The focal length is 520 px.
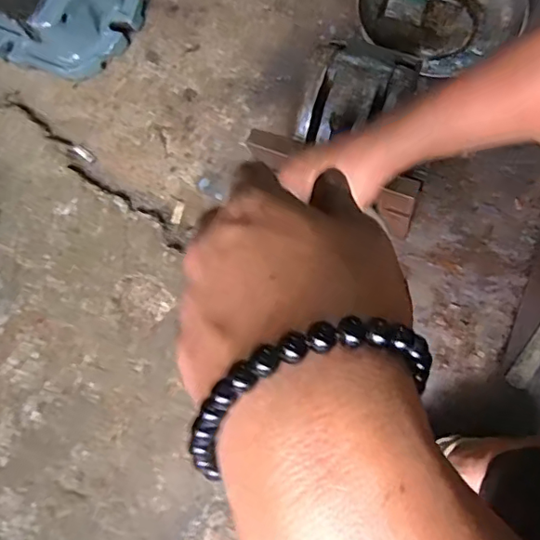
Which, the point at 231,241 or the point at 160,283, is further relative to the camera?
the point at 160,283

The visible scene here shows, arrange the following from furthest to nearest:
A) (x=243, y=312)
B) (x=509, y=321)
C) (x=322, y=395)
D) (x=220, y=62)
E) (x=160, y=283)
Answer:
(x=220, y=62) > (x=160, y=283) > (x=509, y=321) > (x=243, y=312) > (x=322, y=395)

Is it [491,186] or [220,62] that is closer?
[491,186]

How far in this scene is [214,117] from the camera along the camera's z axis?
2.599 ft

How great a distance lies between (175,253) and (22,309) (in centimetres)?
21.0

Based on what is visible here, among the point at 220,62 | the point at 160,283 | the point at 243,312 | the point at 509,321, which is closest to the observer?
the point at 243,312

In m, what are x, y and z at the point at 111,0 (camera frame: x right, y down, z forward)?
(-0.256, -0.434, 0.811)

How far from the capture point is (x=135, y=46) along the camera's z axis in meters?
0.852

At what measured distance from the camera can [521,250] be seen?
26.24 inches

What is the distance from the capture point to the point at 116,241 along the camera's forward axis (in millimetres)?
746

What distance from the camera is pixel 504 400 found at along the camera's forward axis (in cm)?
62.8

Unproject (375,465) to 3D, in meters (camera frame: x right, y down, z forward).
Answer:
(0.023, 0.041, 0.117)

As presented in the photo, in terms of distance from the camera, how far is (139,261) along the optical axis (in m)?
0.733

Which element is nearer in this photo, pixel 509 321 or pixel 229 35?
pixel 509 321

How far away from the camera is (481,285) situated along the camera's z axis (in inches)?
26.34

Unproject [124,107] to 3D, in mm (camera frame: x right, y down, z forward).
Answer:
(-230, -259, 822)

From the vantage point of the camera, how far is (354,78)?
524 mm

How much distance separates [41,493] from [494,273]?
1.994 ft

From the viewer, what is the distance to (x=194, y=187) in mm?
767

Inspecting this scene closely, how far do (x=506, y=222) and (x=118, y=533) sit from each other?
0.608 m

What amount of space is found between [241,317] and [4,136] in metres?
0.802

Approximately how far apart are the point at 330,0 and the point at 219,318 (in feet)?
2.681

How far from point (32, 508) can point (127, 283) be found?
26.7 centimetres
